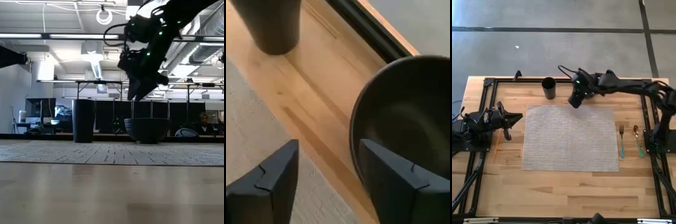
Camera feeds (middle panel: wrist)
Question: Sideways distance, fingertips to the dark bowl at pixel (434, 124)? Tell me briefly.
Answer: 4.7 inches to the right.

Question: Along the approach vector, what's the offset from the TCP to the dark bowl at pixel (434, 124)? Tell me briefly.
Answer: That'd be 4.0 inches.

